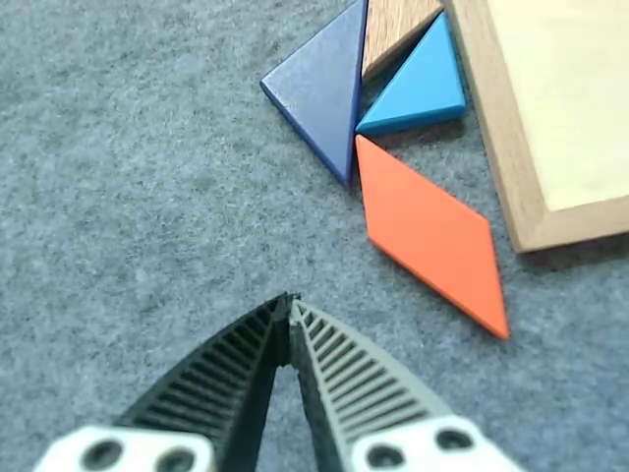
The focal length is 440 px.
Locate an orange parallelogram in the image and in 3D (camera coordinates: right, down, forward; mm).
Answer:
[432, 236], at (35, 0, 132)

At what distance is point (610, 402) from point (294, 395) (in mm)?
91

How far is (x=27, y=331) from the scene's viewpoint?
16.7 centimetres

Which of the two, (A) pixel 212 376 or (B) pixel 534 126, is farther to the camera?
(B) pixel 534 126

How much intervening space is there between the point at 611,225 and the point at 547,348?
0.039 metres

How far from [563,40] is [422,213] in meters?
0.071

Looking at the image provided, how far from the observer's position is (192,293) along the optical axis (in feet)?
0.508

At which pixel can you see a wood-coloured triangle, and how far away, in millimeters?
(393, 30), 144 millimeters

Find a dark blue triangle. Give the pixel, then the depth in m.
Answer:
(319,94), 0.145 m

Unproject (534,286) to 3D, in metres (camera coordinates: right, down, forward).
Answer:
(0.065, 0.015, 0.133)

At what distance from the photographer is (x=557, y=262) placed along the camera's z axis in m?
0.132

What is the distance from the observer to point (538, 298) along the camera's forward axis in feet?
0.432

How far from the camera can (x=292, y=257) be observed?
14.9cm

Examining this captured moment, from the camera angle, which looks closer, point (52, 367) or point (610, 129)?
point (610, 129)

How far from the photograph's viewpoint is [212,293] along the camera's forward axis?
153mm

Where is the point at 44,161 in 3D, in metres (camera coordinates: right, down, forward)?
(-0.107, -0.029, 0.177)

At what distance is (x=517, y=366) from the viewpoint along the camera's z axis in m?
0.130

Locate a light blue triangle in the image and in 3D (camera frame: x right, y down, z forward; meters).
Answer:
(419,88), at (0.033, -0.046, 0.139)

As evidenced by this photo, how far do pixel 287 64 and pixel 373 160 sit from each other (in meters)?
0.045

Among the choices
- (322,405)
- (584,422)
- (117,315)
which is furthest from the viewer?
(117,315)

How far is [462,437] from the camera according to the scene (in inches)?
2.96
